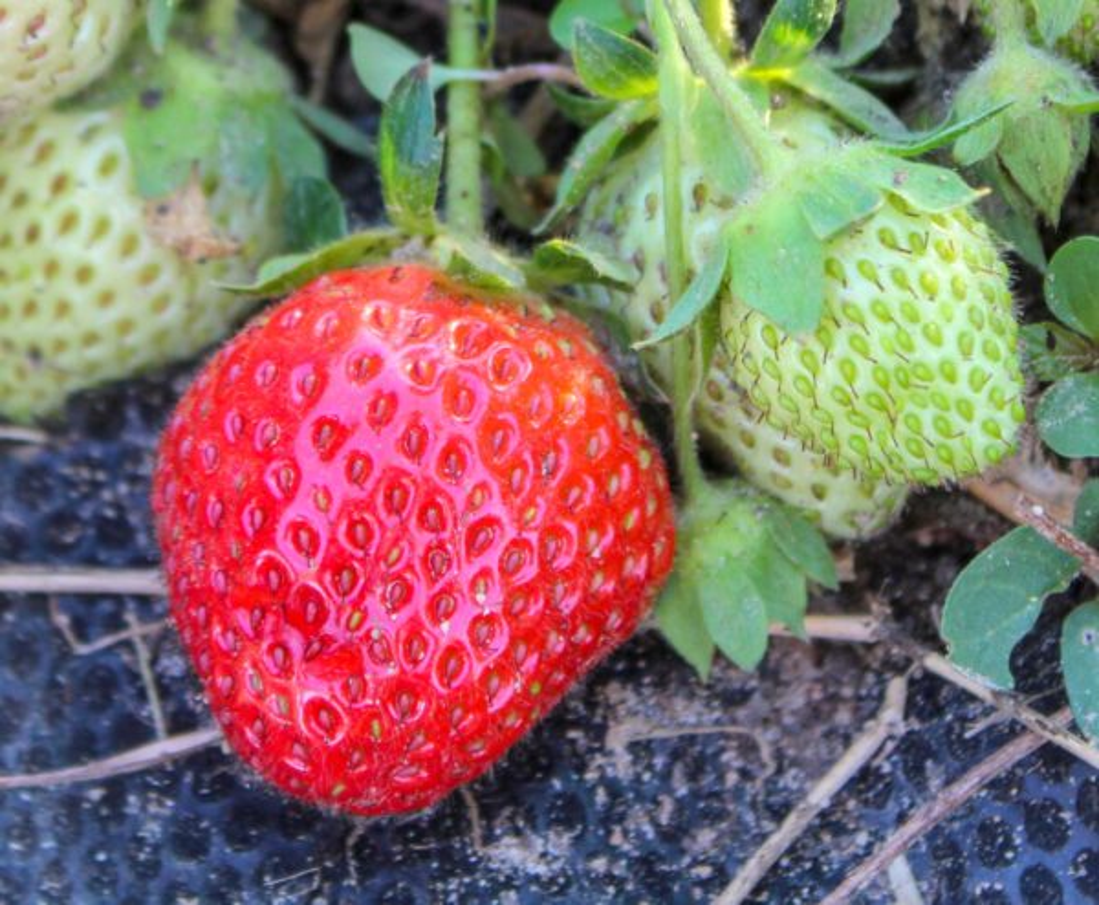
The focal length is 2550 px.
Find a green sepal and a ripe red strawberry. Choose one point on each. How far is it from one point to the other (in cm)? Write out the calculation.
Green sepal: at (321, 262), depth ≈ 18.9 cm
Ripe red strawberry: at (403, 534), depth ≈ 17.4 cm
Offset across the image ≈ 2.1 cm
Depth offset = 18.9 − 17.4 = 1.5 cm
Total distance = √(offset across the image² + depth offset²) = √(2.1² + 1.5²) = 2.6 cm
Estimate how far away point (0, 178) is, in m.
0.206
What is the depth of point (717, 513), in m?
0.189
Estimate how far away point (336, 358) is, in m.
0.178
